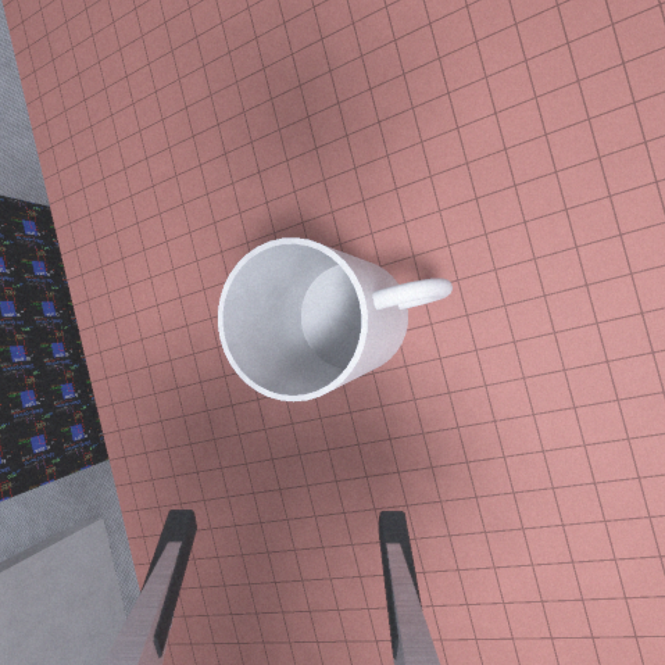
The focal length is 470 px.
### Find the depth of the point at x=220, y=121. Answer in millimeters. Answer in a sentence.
The point at x=220, y=121 sits about 373 mm away.

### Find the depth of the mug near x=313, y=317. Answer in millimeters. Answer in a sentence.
The mug near x=313, y=317 sits about 351 mm away.

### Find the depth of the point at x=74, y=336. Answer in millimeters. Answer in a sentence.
The point at x=74, y=336 sits about 1537 mm away.

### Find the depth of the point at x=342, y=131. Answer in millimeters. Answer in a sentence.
The point at x=342, y=131 sits about 341 mm away.

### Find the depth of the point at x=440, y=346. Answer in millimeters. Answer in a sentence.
The point at x=440, y=346 sits about 325 mm away.

